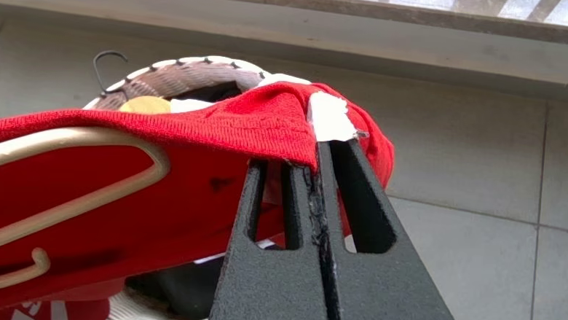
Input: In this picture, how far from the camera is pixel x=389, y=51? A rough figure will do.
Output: 0.87 meters.
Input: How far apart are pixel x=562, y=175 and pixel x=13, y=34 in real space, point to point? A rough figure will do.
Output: 1.21 meters.
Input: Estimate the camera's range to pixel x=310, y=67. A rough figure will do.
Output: 0.99 meters.
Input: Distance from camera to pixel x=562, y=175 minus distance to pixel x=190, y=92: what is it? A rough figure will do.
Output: 0.19 meters.
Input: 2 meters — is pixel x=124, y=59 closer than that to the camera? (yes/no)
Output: Yes.
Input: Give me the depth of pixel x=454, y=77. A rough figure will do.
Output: 0.90 meters.
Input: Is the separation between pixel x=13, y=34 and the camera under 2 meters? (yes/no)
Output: Yes.
